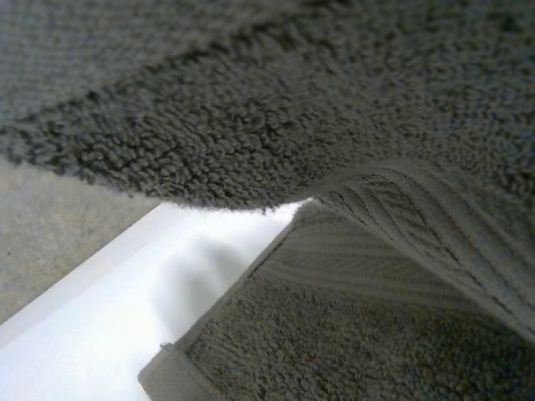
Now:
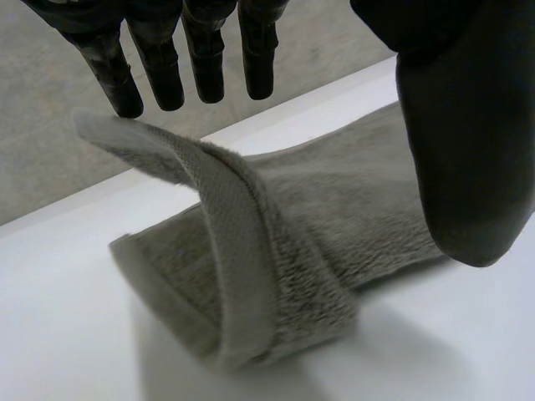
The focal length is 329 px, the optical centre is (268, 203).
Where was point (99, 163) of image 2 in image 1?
[84, 233]
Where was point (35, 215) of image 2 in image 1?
[11, 323]
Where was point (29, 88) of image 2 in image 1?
out of view
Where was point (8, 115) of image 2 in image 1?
out of view
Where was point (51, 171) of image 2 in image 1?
[23, 260]
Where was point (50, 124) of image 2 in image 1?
[10, 201]
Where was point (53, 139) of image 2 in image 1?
[18, 219]
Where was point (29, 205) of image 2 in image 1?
[2, 311]
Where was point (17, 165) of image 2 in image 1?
out of view
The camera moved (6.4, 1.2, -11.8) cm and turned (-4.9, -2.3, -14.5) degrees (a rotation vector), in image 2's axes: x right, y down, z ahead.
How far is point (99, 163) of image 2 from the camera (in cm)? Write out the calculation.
Same point in image 1: (84, 233)
Lens distortion: small
With the camera's turn undone = (84, 233) rotated by (4.9, 2.3, 14.5) degrees = (102, 160)
Disparity in x = 102 - 99 = 3 px, too small to triangulate
Depth by eye: about 59.3 cm
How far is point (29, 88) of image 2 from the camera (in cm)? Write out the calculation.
Same point in image 1: out of view, so can't triangulate
Depth by eye: about 52.0 cm
